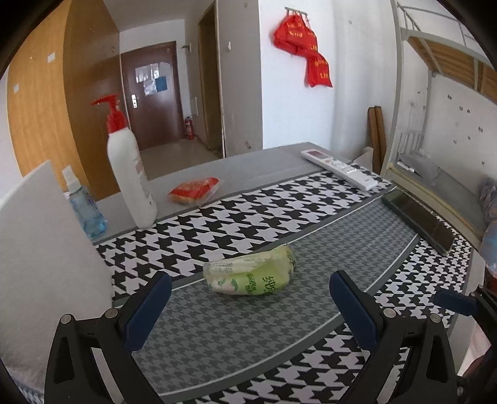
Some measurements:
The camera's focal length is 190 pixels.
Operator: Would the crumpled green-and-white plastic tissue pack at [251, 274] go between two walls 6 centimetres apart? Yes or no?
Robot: yes
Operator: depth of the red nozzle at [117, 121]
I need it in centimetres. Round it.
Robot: 18 centimetres
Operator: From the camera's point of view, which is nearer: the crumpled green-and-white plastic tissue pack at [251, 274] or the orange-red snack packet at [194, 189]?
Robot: the crumpled green-and-white plastic tissue pack
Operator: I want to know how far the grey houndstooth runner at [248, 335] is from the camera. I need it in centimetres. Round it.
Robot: 15 centimetres
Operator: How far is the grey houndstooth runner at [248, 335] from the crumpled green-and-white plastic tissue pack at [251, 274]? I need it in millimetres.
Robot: 56 millimetres
